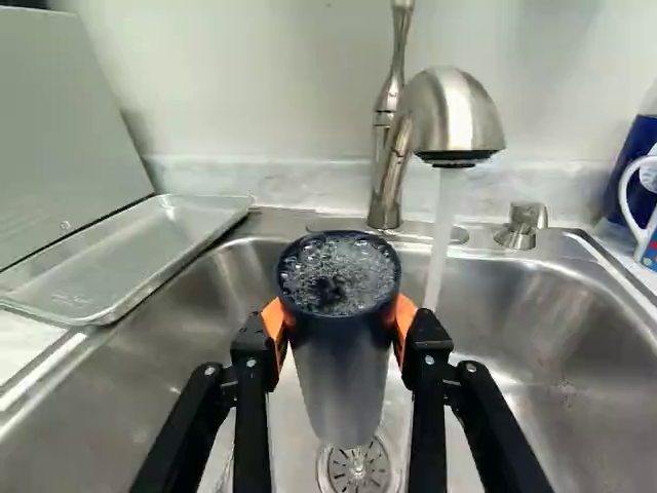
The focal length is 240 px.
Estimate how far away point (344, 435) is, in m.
0.160
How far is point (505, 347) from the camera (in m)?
0.371
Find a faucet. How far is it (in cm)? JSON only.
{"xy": [443, 118], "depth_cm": 13.6}
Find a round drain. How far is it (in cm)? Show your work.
Pixel: (361, 469)
Edges: (317, 464), (390, 464)
Size in the image = 390 - 317 = 73 px
True size: about 9.9 cm
Depth = focal length * true size / size in the image = 240 * 9.9 / 73 = 32.5 cm
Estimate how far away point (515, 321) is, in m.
0.351
